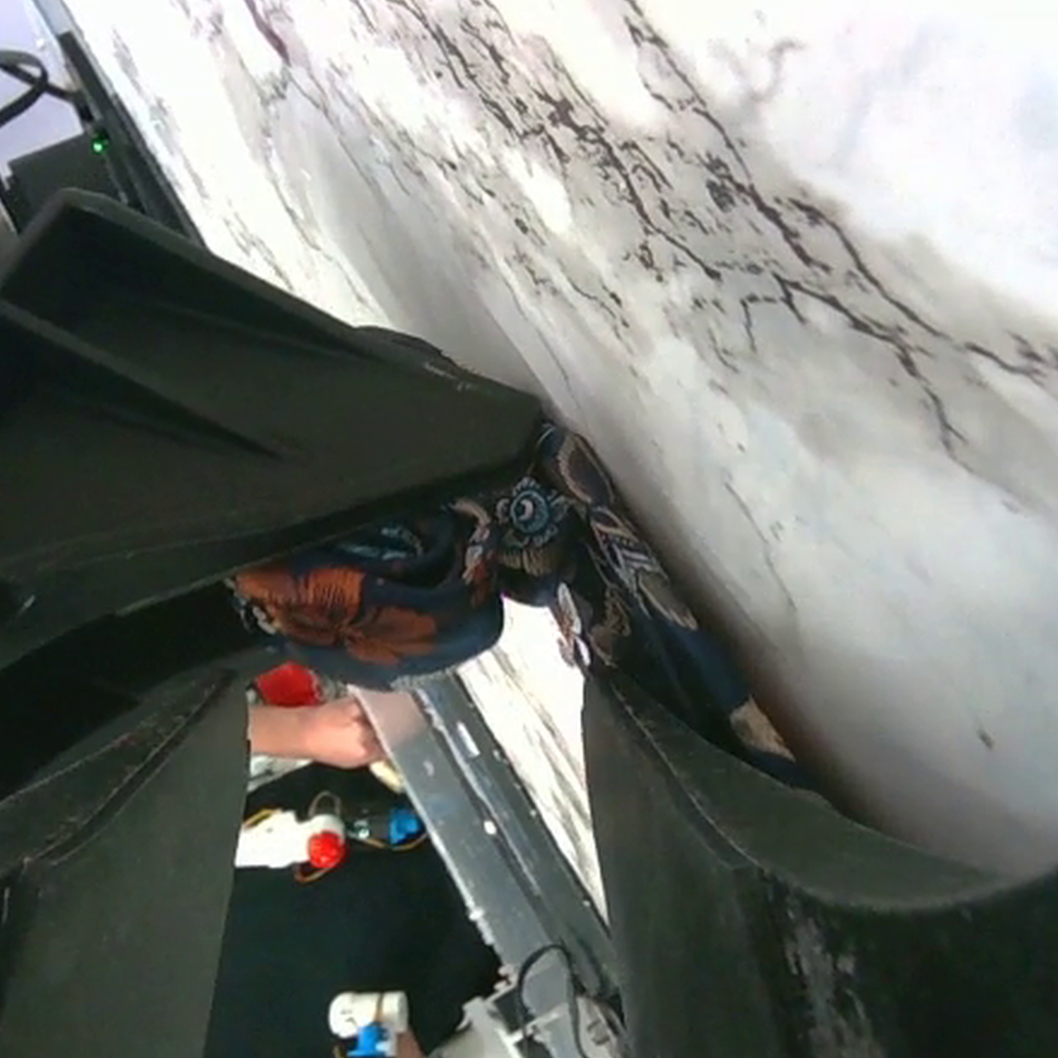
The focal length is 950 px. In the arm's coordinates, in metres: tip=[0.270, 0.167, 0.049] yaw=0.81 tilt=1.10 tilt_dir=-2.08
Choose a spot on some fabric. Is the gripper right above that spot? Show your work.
Fabric: pixel (389, 606)
Spot straight below the gripper: (584, 602)
Error right in the image ≈ -0.010 m
Error up in the image ≈ 0.013 m
Image right, in the arm's axes = (cos(yaw), sin(yaw)) = (cos(0.81), sin(0.81)) = (0.689, 0.724)
Image up, in the arm's axes = (-sin(yaw), cos(yaw)) = (-0.724, 0.689)
Move = error right * image right + error up * image up = -0.010 * (0.689, 0.724) + 0.013 * (-0.724, 0.689) = (-0.016, 0.002) m
New position = tip + move = (0.270, 0.167) + (-0.016, 0.002) = (0.254, 0.169) m
Length of the move = sqrt((-0.016)^2 + 0.002^2) = 0.016 m
Lined up (within 0.02 m)? 0.016 < 0.02, so yes
